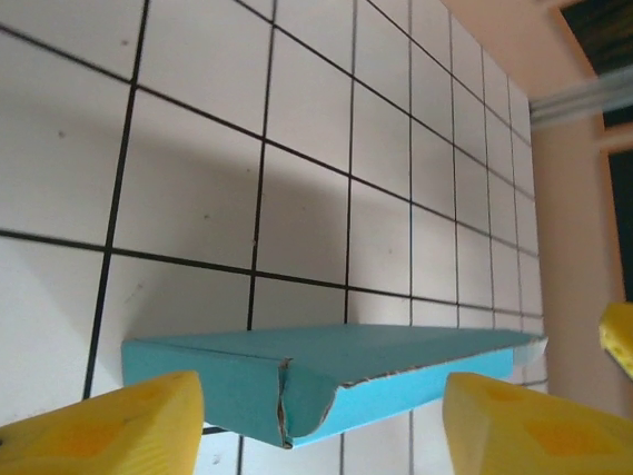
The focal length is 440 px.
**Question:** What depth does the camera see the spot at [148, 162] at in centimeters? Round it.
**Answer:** 26 centimetres

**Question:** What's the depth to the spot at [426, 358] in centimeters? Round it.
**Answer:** 19 centimetres

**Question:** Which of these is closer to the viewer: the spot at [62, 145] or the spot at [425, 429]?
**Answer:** the spot at [62, 145]

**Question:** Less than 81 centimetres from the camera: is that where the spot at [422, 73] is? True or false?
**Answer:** true

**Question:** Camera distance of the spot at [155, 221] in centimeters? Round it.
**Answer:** 26 centimetres

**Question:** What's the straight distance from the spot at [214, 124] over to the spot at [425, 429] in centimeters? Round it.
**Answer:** 35 centimetres

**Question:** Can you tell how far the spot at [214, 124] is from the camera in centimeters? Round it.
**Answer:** 30 centimetres

